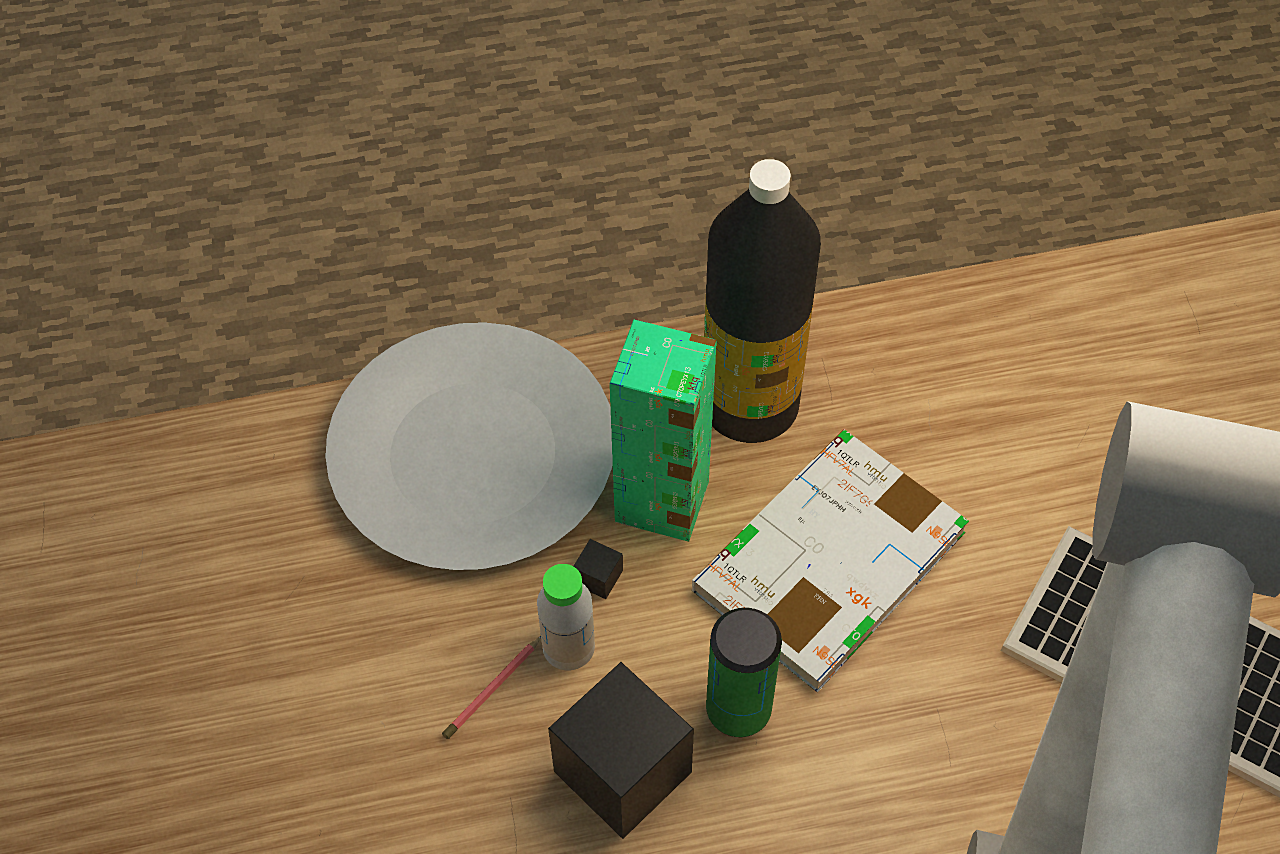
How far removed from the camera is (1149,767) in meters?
0.843

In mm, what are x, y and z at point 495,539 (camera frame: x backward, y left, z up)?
(-1473, 122, -95)

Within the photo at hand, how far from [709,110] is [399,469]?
4.143ft

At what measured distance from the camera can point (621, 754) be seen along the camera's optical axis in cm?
128.6

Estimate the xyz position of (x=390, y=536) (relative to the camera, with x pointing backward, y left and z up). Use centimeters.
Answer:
(-146.7, 21.0, -9.2)

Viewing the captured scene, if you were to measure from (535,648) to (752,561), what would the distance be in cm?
19.4

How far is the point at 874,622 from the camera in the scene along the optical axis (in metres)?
1.419

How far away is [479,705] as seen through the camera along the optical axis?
55.13 inches

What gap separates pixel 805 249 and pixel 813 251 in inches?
0.44

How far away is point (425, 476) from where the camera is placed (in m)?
1.514

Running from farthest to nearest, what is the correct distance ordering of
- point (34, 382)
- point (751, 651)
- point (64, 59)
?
point (64, 59) → point (34, 382) → point (751, 651)

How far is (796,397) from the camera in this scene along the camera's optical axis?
151.0cm

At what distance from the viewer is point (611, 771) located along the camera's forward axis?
50.35 inches

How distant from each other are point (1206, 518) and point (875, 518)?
2.044 ft

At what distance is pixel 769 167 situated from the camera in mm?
1297

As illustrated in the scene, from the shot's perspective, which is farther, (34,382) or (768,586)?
(34,382)

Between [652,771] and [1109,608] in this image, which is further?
[652,771]

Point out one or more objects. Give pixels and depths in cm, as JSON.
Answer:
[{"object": "box", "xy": [662, 428], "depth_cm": 134.0}, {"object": "can", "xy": [742, 671], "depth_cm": 127.8}]
